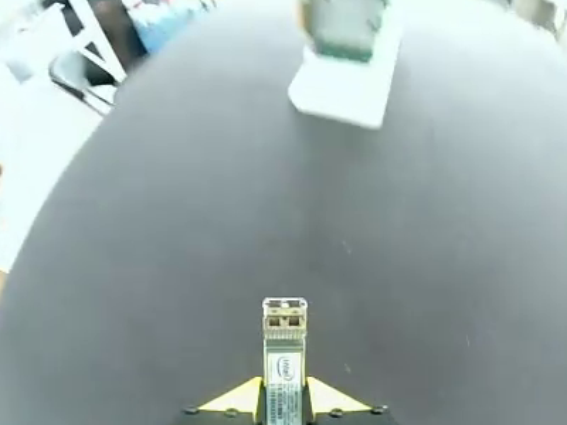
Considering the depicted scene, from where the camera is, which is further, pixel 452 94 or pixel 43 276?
pixel 452 94

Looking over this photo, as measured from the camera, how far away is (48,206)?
240 mm

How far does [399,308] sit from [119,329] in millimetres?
189

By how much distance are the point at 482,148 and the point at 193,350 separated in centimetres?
29.3

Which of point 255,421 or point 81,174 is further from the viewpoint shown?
point 81,174

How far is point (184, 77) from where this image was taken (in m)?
0.31

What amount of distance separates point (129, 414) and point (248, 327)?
0.10 metres

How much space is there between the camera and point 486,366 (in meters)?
0.14

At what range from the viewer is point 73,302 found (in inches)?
7.32

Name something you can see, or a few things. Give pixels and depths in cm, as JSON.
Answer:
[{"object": "slim silver optical module", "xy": [284, 363], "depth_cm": 9.6}]

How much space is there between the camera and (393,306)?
6.66 inches

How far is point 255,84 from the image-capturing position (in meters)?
0.29

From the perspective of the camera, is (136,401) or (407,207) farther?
(407,207)

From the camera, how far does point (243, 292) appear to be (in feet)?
0.59

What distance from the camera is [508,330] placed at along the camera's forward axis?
0.15m

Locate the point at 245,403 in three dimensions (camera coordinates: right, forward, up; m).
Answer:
(-0.013, 0.082, -0.062)

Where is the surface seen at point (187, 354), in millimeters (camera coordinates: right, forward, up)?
(-60, 163, -86)

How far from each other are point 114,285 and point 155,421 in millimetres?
102
